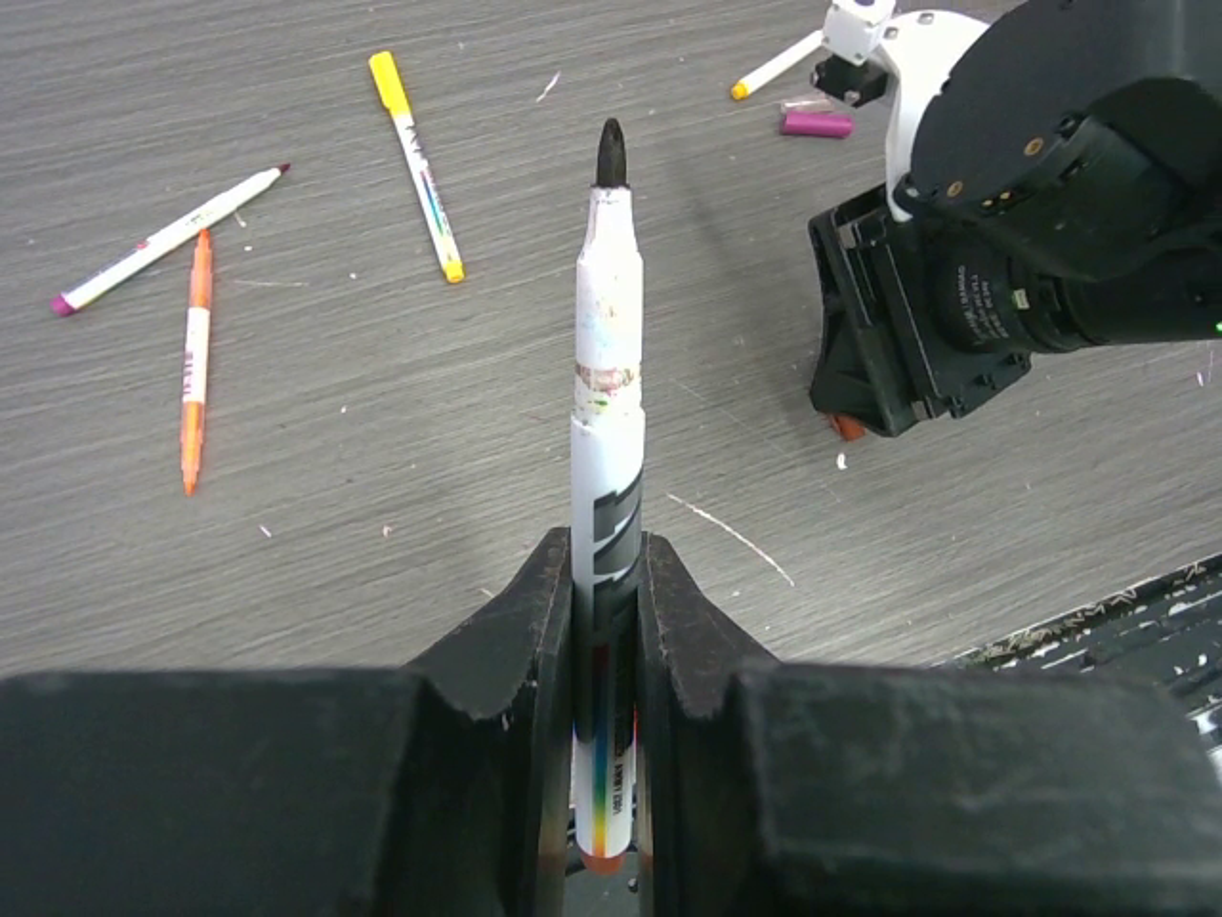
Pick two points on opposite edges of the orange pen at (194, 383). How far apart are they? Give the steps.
Physical span ≈ 13.6 cm
Endpoints: (189, 494), (203, 230)
Span in pixels = √((203 - 189)² + (494 - 230)²) = 264 px
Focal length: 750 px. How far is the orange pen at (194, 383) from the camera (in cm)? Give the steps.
Distance from the camera = focal length · physical span / span in pixels = 750 · 13.6 / 264 = 38.6 cm
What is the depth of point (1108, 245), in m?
0.194
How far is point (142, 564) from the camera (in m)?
0.347
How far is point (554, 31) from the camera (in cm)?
43.7
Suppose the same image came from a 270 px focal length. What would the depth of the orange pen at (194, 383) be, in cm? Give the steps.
Distance from the camera = focal length · physical span / span in pixels = 270 · 13.6 / 264 = 13.9 cm
